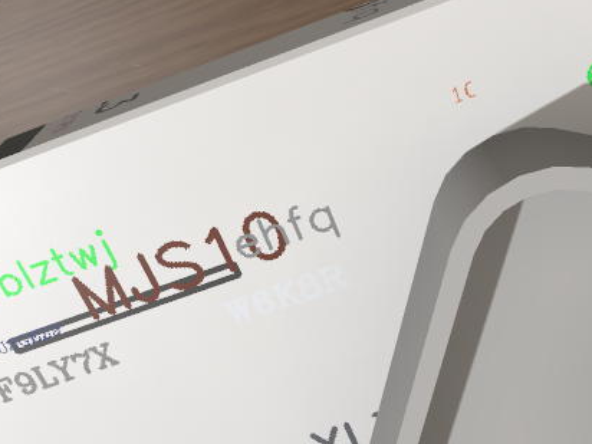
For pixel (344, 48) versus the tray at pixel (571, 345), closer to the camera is pixel (344, 48).
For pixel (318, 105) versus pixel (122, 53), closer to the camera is pixel (318, 105).
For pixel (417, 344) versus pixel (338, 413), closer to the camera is pixel (417, 344).
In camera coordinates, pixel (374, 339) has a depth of 25.5cm.
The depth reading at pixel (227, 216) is 23.8cm.
